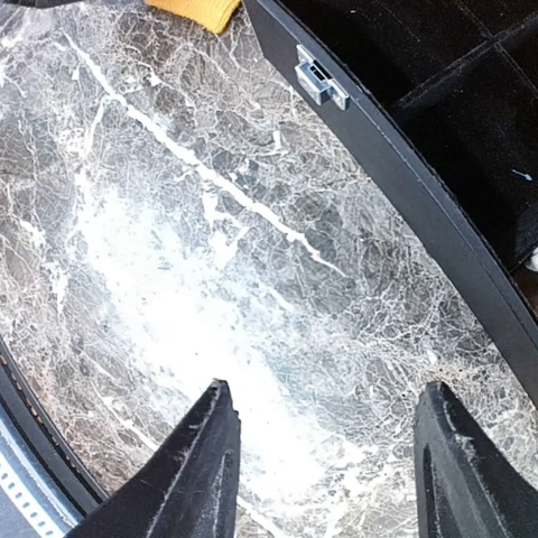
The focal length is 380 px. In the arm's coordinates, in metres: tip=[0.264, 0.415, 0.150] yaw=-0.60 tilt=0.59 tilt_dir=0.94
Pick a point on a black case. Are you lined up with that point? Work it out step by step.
Black case: at (488, 112)
Where the gripper would land: (325, 318)
Gap right in the image ~ 0.093 m
Gap up in the image ~ 0.117 m
Image right, in the arm's axes = (cos(yaw), sin(yaw)) = (cos(-0.60), sin(-0.60)) = (0.825, -0.565)
Image up, in the arm's axes = (-sin(yaw), cos(yaw)) = (0.565, 0.825)
Move = gap right * image right + gap up * image up = 0.093 * (0.825, -0.565) + 0.117 * (0.565, 0.825) = (0.143, 0.044) m
New position = tip + move = (0.264, 0.415) + (0.143, 0.044) = (0.407, 0.459) m
Distance to move = sqrt(0.143**2 + 0.044**2) = 0.150 m
Lined up (within 0.02 m)? 0.150 >= 0.02, so no
